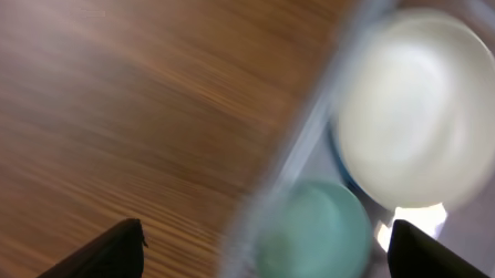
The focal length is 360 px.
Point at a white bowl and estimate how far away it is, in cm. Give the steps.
Location: (421, 126)
Endpoints: (389, 208), (460, 22)
Size in pixels = √((460 - 389)² + (208 - 22)²) = 199 px
Real size ≈ 21.8 cm
Distance from the camera = focal length × real size / size in pixels = 360 × 21.8 / 199 = 39.4 cm
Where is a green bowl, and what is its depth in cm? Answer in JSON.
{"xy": [316, 242], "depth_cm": 40.9}
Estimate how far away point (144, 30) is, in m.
0.374
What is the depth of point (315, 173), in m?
0.411
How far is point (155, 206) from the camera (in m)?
0.371
